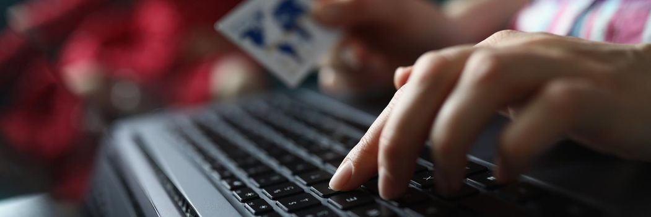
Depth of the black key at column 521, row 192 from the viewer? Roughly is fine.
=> 25 centimeters, roughly.
